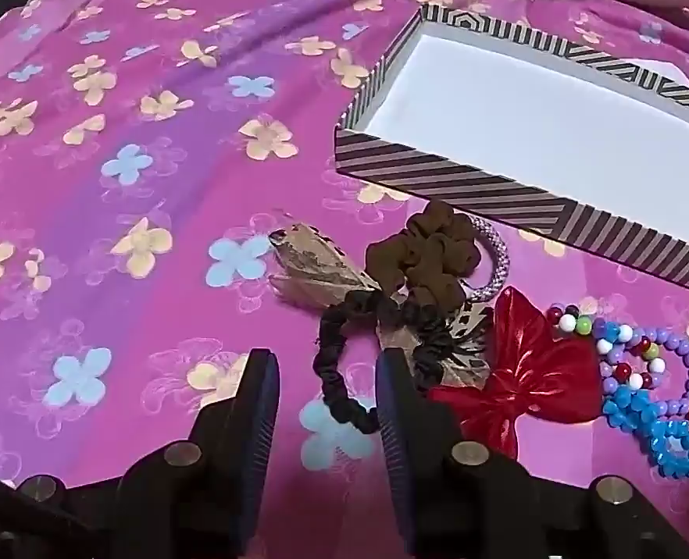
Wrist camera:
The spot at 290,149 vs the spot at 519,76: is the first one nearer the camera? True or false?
True.
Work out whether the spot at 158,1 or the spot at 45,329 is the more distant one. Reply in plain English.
I'd go with the spot at 158,1.
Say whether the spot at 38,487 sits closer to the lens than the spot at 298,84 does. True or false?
True.
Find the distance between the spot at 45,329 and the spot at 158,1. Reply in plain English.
Somewhere around 0.448m.
